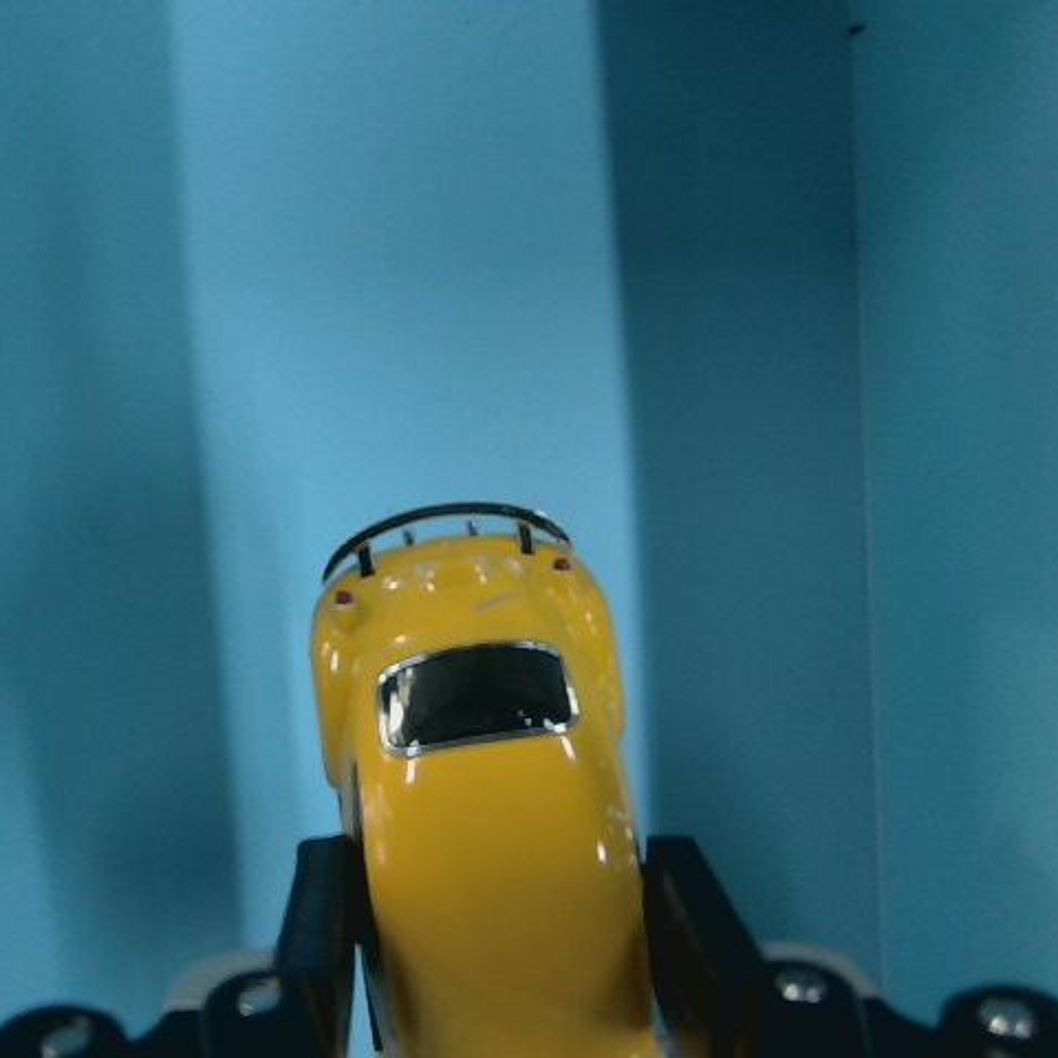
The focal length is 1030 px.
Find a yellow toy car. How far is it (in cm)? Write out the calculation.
Position in the image: (468, 684)
Edge pixels: (341, 803), (623, 771)
Apparent size = sqrt((623 - 341)^2 + (803 - 771)^2) = 284 px
True size: about 4.0 cm
Depth = focal length * true size / apparent size = 1030 * 4.0 / 284 = 14.5 cm
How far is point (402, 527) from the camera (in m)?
0.180
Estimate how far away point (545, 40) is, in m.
0.234
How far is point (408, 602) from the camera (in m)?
0.150
